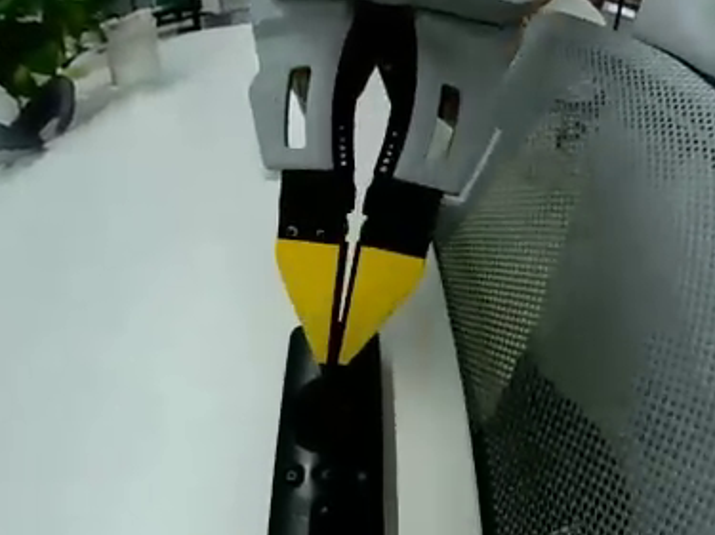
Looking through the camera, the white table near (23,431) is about 13.6 cm away.
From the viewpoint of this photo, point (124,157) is 35.2 cm away.
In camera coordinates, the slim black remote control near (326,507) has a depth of 10.7 cm.
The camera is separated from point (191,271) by 21.9 cm.
